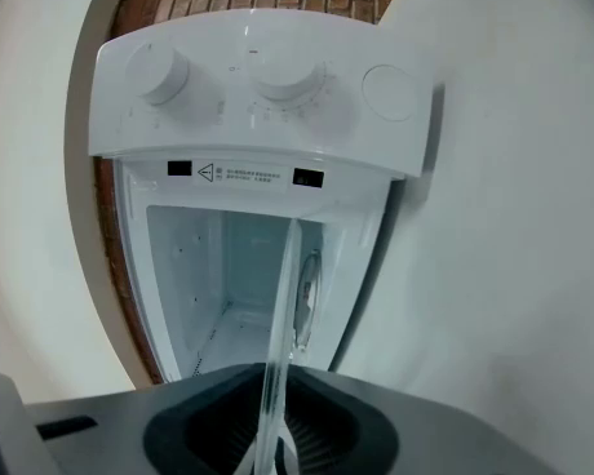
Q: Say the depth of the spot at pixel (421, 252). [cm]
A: 13.9 cm
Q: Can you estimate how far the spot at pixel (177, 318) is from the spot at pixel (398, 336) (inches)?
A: 10.2 in
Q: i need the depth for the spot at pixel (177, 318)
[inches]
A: 8.6 in
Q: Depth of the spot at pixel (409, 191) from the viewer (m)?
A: 0.166 m
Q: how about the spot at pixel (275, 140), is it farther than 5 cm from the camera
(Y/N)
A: Y
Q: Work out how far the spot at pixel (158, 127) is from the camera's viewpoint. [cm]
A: 10.4 cm
